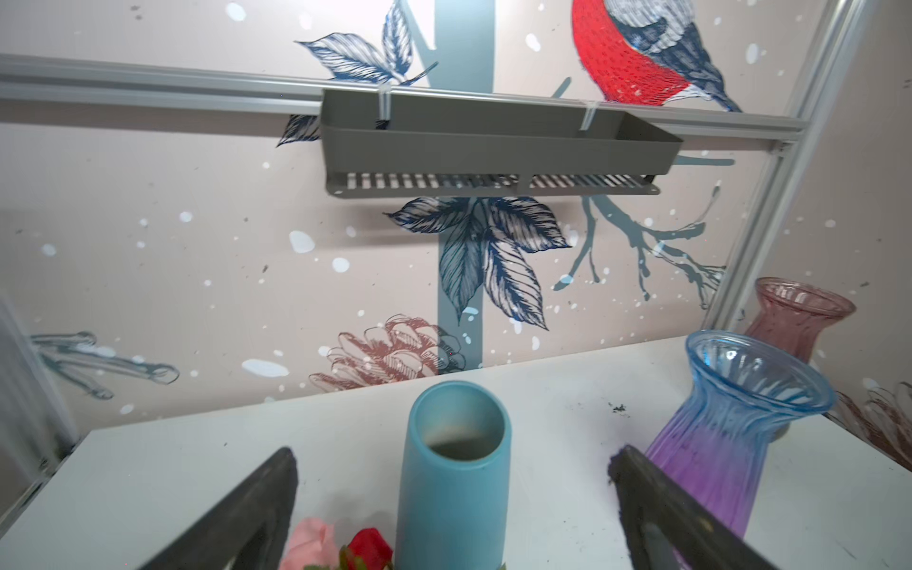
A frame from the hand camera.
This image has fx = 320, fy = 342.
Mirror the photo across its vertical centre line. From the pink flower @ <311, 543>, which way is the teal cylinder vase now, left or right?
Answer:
Left.
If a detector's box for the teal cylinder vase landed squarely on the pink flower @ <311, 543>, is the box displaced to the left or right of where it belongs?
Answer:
Left.
